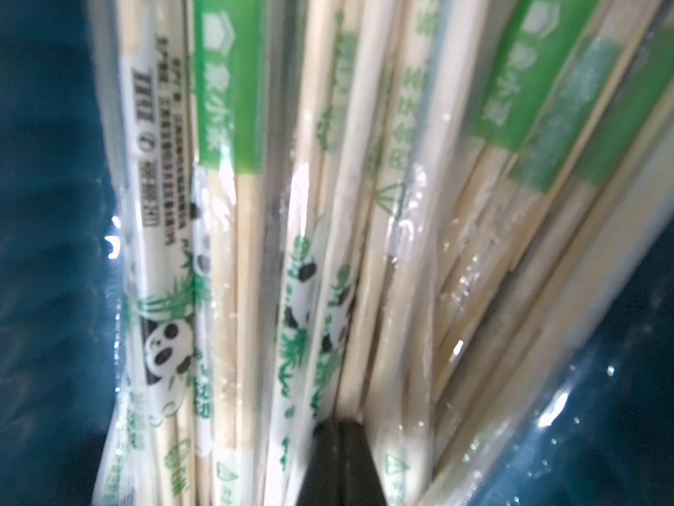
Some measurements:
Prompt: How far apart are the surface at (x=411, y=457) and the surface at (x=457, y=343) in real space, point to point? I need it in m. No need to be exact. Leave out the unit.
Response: 0.03

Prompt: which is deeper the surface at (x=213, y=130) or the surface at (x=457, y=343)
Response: surface at (x=457, y=343)

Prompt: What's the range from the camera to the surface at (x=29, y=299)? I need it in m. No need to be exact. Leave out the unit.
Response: 0.09

